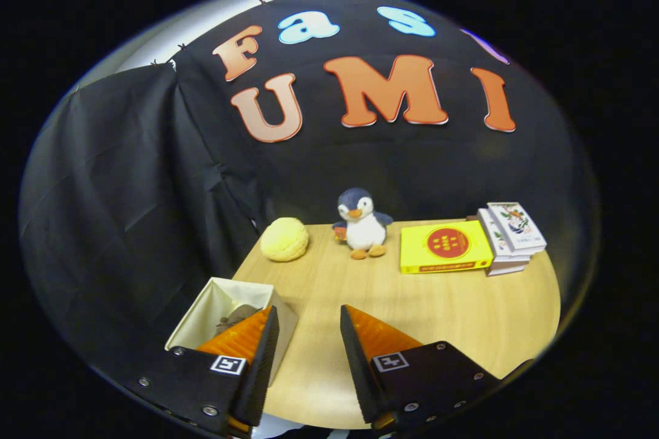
(1) If a cover slid in from the right edge of the image, would the yellow round soft toy be hidden after or before the yellow book?
(A) after (B) before
Solution: A
(2) In the camera image, which one lacks the other on its left side: the yellow round soft toy or the yellow book?
(A) the yellow round soft toy (B) the yellow book
Solution: A
